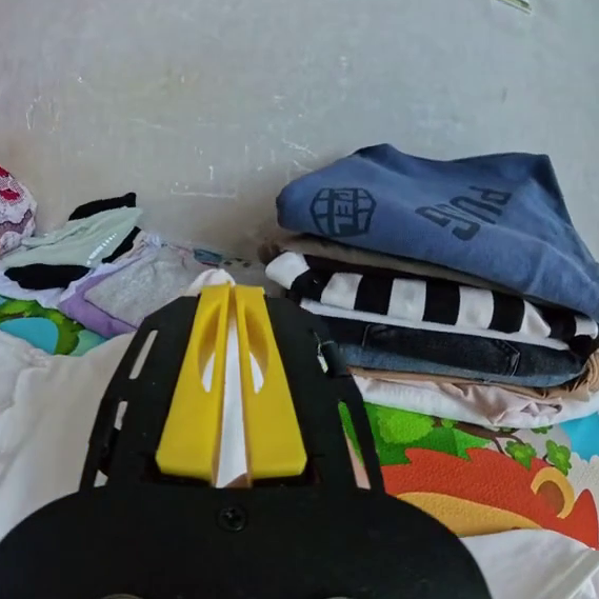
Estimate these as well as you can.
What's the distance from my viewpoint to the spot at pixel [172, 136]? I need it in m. 0.580 metres.
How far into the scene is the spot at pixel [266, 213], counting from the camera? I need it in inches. 25.8 inches.
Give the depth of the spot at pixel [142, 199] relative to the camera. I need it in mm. 659 millimetres.
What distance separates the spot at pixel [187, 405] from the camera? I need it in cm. 6.7 centimetres.
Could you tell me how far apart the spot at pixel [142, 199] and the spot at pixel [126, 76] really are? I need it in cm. 32.5 centimetres.
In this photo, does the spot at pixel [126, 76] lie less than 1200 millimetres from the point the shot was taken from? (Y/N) Y.
